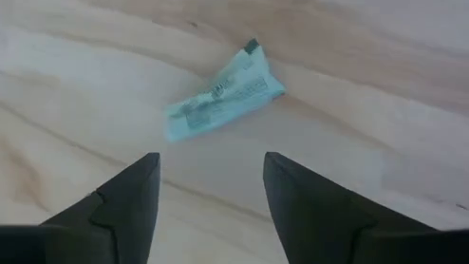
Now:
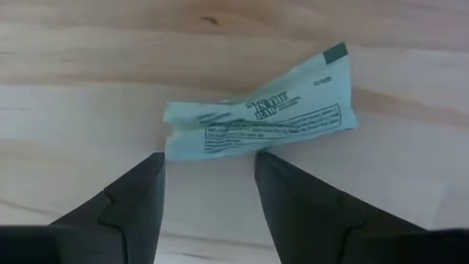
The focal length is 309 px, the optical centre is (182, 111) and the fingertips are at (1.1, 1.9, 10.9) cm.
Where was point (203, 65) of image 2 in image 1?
[183, 50]
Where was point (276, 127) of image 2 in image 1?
[228, 102]
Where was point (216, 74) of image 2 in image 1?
[190, 57]
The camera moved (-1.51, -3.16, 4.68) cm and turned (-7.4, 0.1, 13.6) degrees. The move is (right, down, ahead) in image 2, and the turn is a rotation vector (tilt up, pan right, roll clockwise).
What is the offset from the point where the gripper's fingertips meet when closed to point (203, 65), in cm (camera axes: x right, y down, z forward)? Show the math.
Same point in image 1: (183, 50)
Lens distortion: small
Without the rotation = (183, 50) rotated by (7.4, -0.1, -13.6) degrees = (163, 9)
Shift in y = 9 - 65 = -56 px
Pixels from centre = 9 - 111 = -102 px
Depth = (focal length · move down - pixels from centre · move ahead) / shift = (309 · (-3.16) - (-102) · 4.68) / (-56) = (-976.44 - (-477.36)) / (-56) = -499.08 / (-56) = 8.9 cm
Right of the camera = (x - centre x) · depth / focal length = (203 - 182) · 8.9 / 309 = 0.6 cm
Down from the camera = (y - centre y) · depth / focal length = (65 - 111) · 8.9 / 309 = -1.3 cm
From the fingertips = (right, down, depth) - fingertips = (0.6, -1.3, 8.9) - (1.1, 1.9, 10.9) = (-0.5, -3.2, -2.0) cm
Is that point where the fingertips would close? no
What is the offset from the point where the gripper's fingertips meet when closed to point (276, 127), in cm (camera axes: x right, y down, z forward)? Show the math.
Same point in image 1: (228, 102)
Lens distortion: small
Without the rotation = (228, 102) rotated by (7.4, -0.1, -13.6) degrees = (220, 51)
Shift in y = 51 - 127 = -76 px
Pixels from centre = 51 - 111 = -60 px
Depth = (focal length · move down - pixels from centre · move ahead) / shift = (309 · (-3.16) - (-60) · 4.68) / (-76) = (-976.44 - (-280.8)) / (-76) = -695.64 / (-76) = 9.2 cm
Right of the camera = (x - centre x) · depth / focal length = (276 - 182) · 9.2 / 309 = 2.8 cm
Down from the camera = (y - centre y) · depth / focal length = (127 - 111) · 9.2 / 309 = 0.5 cm
From the fingertips = (right, down, depth) - fingertips = (2.8, 0.5, 9.2) - (1.1, 1.9, 10.9) = (1.7, -1.4, -1.7) cm
Is that point where the fingertips would close? no
